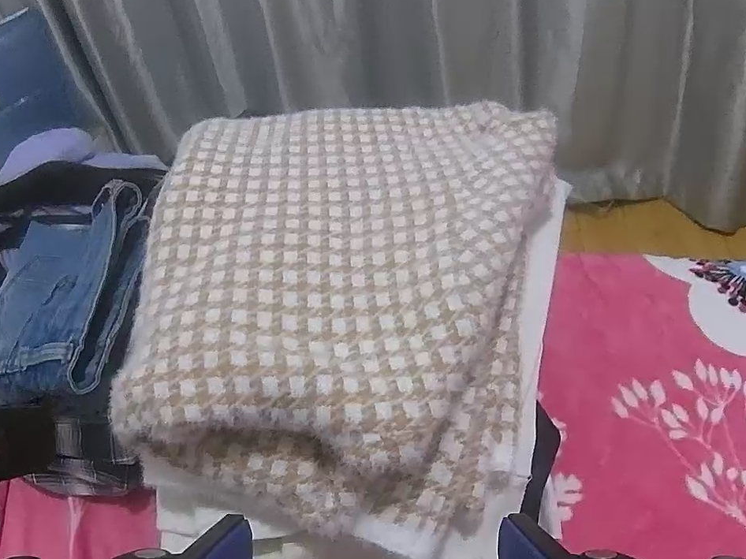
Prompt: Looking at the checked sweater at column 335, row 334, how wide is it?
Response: roughly 20.2 cm

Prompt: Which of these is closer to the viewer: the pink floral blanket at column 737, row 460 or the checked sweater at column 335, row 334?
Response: The checked sweater is nearer the lens.

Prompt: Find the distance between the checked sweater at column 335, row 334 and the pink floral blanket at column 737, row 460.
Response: Looks like 38.1 cm.

